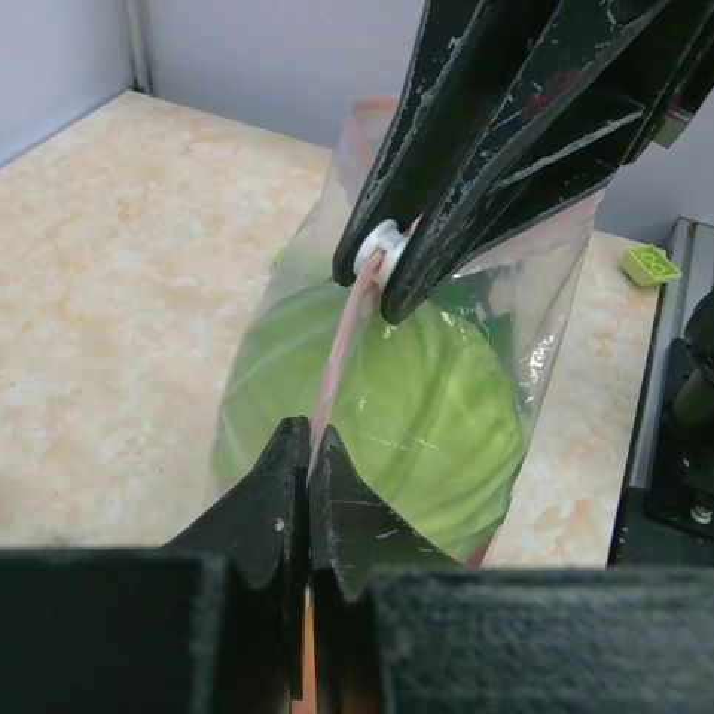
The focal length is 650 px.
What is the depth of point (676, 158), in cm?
68.2
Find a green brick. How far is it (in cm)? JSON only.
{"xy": [649, 267], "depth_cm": 63.4}
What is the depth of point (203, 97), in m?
0.91
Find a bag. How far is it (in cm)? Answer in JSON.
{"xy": [446, 372], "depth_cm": 17.1}
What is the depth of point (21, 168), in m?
0.73
